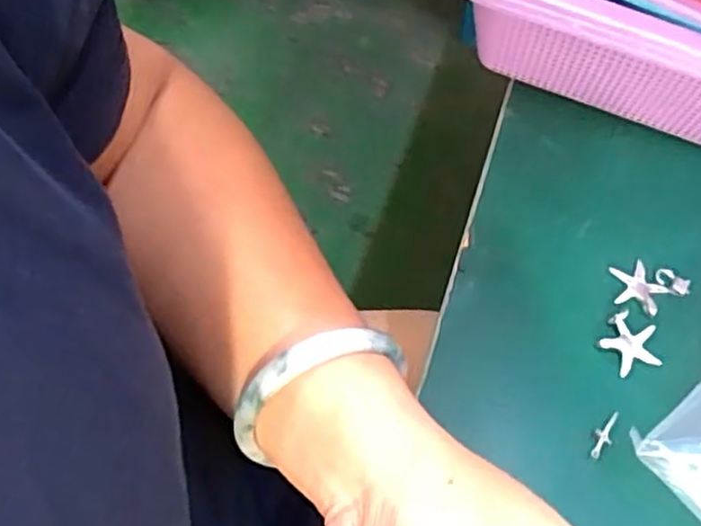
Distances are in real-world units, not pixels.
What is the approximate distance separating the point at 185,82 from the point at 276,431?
6.20 inches

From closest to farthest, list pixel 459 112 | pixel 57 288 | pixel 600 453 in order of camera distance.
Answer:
1. pixel 57 288
2. pixel 600 453
3. pixel 459 112

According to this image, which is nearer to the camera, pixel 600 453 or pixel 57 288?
pixel 57 288

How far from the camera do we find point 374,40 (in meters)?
1.33

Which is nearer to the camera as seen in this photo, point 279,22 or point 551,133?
point 551,133

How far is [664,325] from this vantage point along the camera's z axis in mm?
327

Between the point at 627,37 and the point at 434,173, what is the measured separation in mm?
933

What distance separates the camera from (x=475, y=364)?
1.056 ft

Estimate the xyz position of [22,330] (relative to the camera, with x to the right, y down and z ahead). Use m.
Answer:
(-0.075, 0.015, 0.173)

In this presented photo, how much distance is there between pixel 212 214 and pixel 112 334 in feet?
0.31

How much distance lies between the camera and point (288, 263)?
0.28m

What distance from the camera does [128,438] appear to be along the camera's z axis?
196 millimetres

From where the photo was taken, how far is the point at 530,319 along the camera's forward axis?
330 mm

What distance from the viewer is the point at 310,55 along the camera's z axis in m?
1.30

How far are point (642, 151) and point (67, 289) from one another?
31.0cm

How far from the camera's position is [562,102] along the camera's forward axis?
1.273ft

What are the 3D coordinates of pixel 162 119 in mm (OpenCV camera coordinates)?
(-77, -60, 300)

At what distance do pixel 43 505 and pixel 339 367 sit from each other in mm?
104

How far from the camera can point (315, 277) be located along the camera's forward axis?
27.9 cm

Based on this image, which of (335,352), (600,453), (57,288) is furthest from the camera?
(600,453)

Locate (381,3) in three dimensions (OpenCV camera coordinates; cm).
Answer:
(6.4, -52.2, 138.7)

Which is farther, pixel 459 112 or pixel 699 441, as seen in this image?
pixel 459 112

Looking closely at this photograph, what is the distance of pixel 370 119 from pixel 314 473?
107.1 cm
